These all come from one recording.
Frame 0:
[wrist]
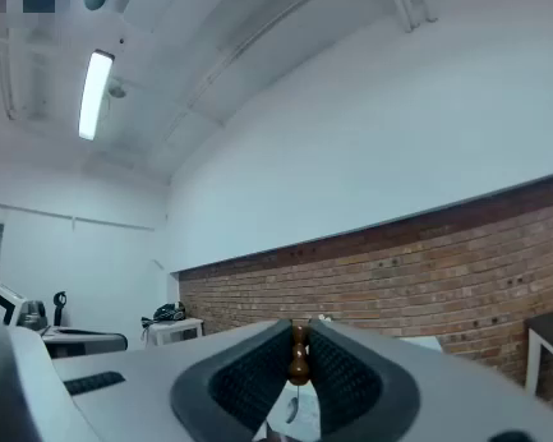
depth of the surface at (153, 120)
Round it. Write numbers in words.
Seven feet

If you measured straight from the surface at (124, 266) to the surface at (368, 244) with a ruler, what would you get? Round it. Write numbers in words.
Eleven feet

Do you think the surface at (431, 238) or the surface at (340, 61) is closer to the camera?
The surface at (431, 238)

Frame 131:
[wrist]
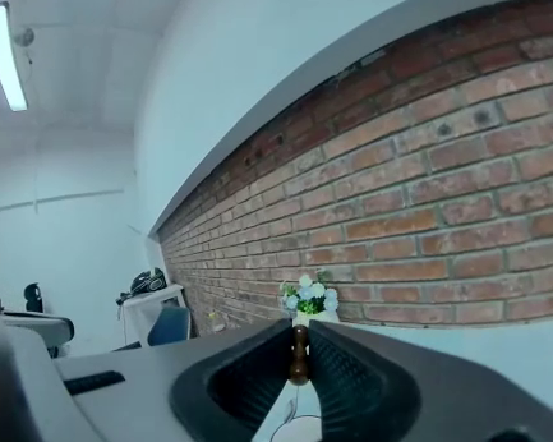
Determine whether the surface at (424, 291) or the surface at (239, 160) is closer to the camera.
The surface at (424, 291)

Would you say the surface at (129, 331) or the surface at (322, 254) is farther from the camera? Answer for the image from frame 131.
The surface at (129, 331)

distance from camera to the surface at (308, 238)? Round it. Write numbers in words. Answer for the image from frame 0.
Four feet

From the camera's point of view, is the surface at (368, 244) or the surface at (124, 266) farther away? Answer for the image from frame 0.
The surface at (124, 266)

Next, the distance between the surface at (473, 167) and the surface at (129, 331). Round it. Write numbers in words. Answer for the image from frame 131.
Ten feet

